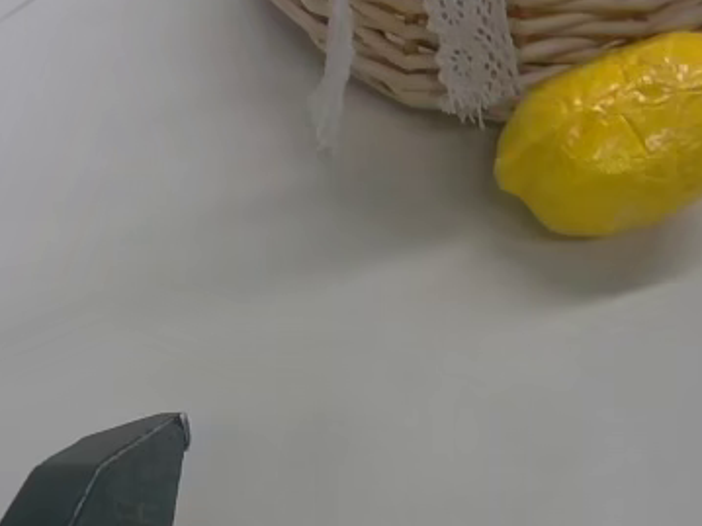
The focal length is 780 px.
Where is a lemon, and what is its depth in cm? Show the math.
Position in the image: (626, 130)
Opposite edges: (594, 61), (662, 219)
Apparent size = √((662 − 594)² + (219 − 61)²) = 172 px
Real size ≈ 4.9 cm
Distance from the camera = focal length × real size ÷ apparent size = 780 × 4.9 ÷ 172 = 22.2 cm
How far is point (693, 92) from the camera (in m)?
0.21
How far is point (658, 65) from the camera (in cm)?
21.0
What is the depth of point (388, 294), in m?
0.23
